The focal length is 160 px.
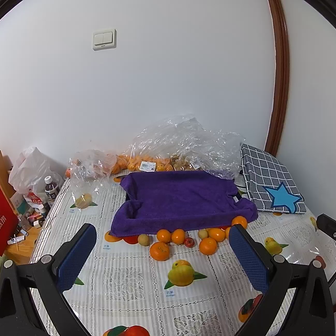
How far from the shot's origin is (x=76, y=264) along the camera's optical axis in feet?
0.222

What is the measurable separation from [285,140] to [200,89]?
49.7 cm

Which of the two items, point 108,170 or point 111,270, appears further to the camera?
point 108,170

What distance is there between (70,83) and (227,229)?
28.95 inches

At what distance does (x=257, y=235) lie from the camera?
0.342m

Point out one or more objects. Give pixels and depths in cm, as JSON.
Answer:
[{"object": "towel-lined tray", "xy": [181, 199], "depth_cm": 45.6}]

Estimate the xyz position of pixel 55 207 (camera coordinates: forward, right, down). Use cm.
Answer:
(38.8, -34.5, 11.6)

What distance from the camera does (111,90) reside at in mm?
534

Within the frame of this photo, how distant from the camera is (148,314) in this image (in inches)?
7.19

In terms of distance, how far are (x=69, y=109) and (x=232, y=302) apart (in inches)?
31.39

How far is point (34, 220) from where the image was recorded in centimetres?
50.7

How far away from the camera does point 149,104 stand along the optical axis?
0.588m

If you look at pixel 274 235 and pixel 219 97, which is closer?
pixel 274 235

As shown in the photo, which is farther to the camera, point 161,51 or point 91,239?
point 161,51

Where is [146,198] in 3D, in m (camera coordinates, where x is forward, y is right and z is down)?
(0.454, -0.063, 0.089)

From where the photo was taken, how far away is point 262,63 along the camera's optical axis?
53.8 centimetres

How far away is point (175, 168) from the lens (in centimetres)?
58.8

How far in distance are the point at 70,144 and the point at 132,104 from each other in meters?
0.322
